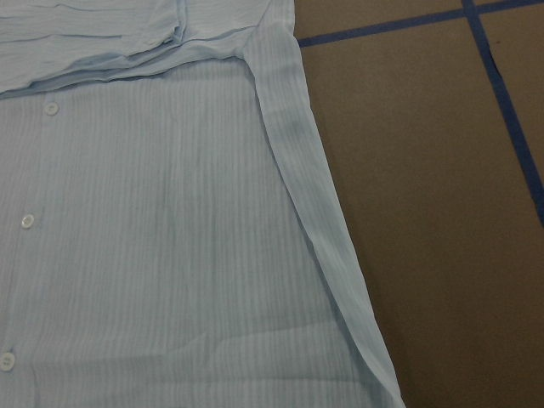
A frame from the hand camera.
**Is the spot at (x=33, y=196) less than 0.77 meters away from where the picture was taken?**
yes

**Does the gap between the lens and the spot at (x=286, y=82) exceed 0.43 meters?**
no

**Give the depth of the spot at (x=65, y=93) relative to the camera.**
0.369 meters

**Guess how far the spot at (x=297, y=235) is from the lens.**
0.287 meters

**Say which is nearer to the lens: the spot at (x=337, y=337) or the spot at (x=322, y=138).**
the spot at (x=337, y=337)

